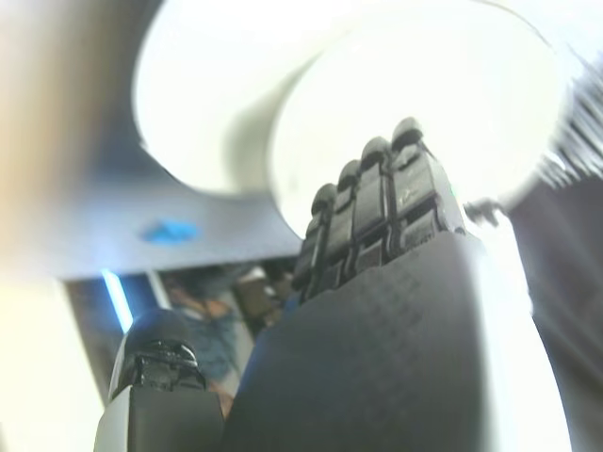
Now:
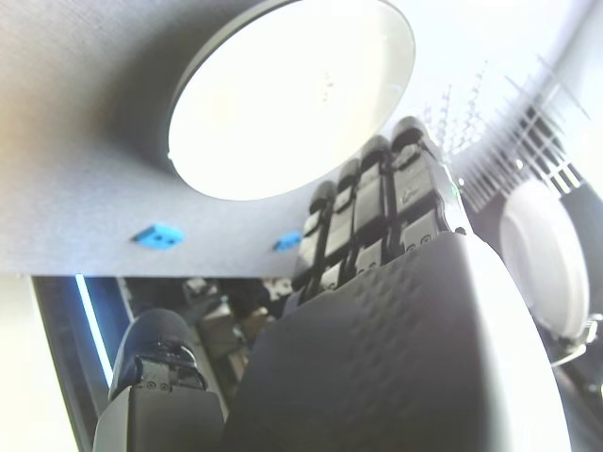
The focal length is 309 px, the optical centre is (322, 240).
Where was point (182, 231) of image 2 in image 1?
[194, 225]
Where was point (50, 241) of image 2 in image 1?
[43, 252]
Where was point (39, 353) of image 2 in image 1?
[69, 341]
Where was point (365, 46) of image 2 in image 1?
out of view
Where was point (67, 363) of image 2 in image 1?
[98, 349]
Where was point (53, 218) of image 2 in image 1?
[37, 231]
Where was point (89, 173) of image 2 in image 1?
[62, 180]
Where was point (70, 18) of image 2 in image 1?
out of view
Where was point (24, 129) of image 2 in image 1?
out of view
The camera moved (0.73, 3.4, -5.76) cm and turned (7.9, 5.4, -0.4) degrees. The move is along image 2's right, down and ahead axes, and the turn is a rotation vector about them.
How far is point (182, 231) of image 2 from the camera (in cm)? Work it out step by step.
Match in image 1: (194, 225)
Lens distortion: small
Without the rotation = (194, 225) rotated by (-7.9, -5.4, 0.4) degrees = (158, 267)
Disparity in y = 267 - 231 = 36 px
Pixels from centre = 267 - 240 = 27 px
Depth = (focal length × move down - pixels from centre × move ahead) / disparity = (309 × 3.4 - 27 × (-5.76)) / 36 = (1050.6 - (-155.52)) / 36 = 1206.12 / 36 = 33.5 cm
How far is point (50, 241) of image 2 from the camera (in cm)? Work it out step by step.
Match in image 1: (43, 252)
Lens distortion: small
Without the rotation = (43, 252) rotated by (-7.9, -5.4, 0.4) degrees = (-20, 296)
Disparity in x = -20 - 50 = -70 px
Pixels from centre = -20 - 322 = -342 px
Depth = (focal length × move right - pixels from centre × move ahead) / disparity = (309 × 0.73 - (-342) × (-5.76)) / (-70) = (225.57 - 1969.92) / (-70) = -1744.35 / (-70) = 24.9 cm
